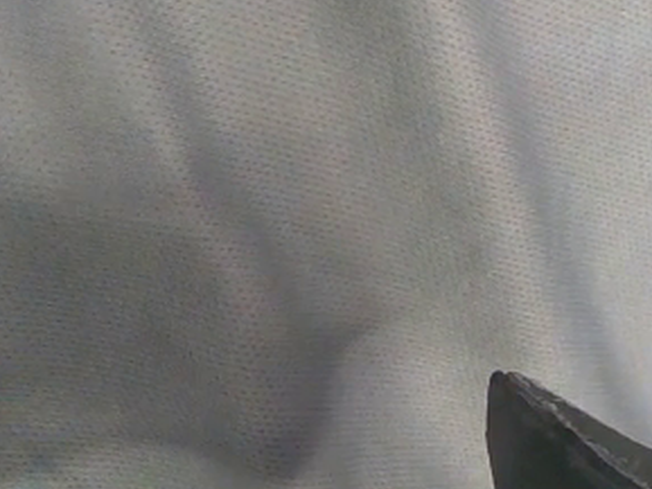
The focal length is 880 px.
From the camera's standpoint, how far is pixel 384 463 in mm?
187

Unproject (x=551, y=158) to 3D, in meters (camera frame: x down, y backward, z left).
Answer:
(-0.016, -0.171, -0.043)

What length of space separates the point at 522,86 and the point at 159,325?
0.079 m

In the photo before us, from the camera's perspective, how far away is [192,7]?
0.136 metres

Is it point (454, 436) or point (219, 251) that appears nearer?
point (219, 251)

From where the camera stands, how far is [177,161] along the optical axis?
14.5 cm

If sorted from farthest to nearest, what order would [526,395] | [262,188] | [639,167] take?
[639,167]
[262,188]
[526,395]

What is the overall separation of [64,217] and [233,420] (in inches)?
2.09

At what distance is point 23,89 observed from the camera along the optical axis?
132 millimetres

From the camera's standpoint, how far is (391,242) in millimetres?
166

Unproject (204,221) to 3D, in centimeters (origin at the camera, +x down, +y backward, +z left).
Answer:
(-0.4, -15.1, 2.1)

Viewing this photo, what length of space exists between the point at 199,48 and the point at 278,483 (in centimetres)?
9.0

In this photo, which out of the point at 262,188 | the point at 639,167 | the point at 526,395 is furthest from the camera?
the point at 639,167

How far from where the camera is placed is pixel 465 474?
0.643 ft

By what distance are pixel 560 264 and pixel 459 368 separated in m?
0.030

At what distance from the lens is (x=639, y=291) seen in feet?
0.633

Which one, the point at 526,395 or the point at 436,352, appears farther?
the point at 436,352

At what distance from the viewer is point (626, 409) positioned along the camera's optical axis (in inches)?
8.11

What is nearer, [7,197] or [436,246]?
[7,197]

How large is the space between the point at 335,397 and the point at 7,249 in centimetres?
7.0

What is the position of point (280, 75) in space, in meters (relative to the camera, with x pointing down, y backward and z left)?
(-0.028, -0.146, 0.008)

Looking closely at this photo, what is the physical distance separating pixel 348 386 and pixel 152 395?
3.9 centimetres

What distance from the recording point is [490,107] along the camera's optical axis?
162 mm
